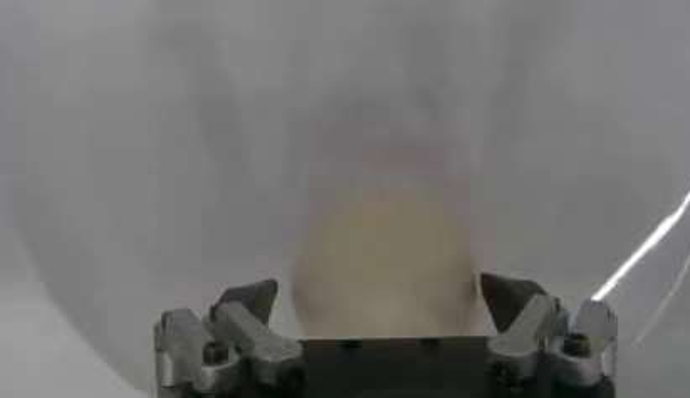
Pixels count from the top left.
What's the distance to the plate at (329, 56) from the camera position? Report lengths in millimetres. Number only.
252

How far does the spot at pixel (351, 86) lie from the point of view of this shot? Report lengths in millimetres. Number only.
253

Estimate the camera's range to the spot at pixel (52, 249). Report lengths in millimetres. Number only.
240

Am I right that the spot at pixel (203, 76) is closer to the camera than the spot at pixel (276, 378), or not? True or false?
false

